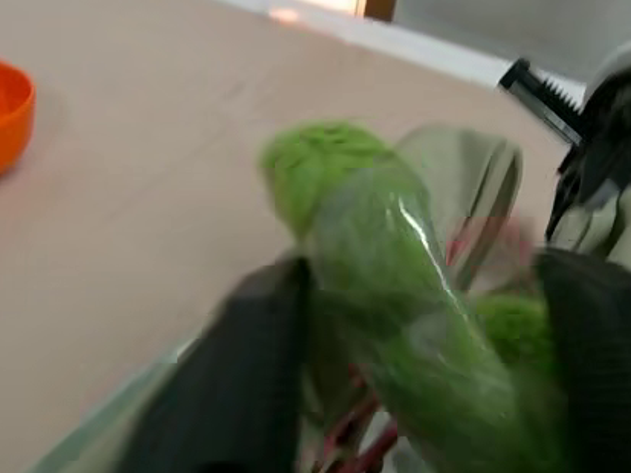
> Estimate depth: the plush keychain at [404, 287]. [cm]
approximately 8.2 cm
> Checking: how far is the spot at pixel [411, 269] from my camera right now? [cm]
approximately 8.1 cm
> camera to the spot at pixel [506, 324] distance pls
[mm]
approximately 88 mm
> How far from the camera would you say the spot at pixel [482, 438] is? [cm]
approximately 7.8 cm
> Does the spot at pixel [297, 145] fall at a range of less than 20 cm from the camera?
yes
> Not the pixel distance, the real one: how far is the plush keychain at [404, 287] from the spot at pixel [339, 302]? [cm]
approximately 1.1 cm
